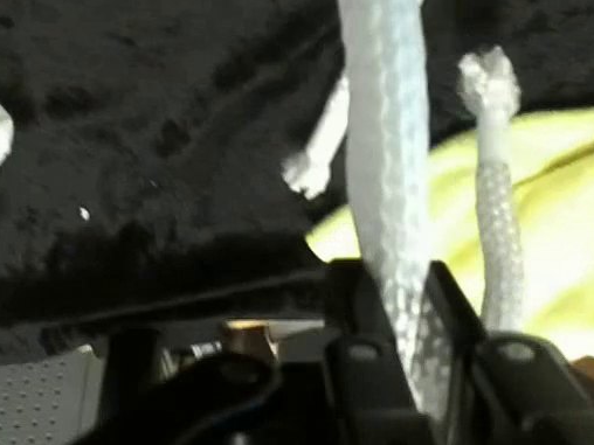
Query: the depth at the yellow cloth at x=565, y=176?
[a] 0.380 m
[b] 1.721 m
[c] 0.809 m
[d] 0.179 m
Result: a
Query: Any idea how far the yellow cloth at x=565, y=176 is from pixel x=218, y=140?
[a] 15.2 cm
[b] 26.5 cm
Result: a
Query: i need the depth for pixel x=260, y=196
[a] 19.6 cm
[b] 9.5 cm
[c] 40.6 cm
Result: c
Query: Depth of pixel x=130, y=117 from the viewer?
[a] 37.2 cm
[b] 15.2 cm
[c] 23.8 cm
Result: a
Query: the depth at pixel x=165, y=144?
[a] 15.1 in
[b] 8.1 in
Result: a
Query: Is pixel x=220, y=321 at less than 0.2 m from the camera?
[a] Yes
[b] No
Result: b
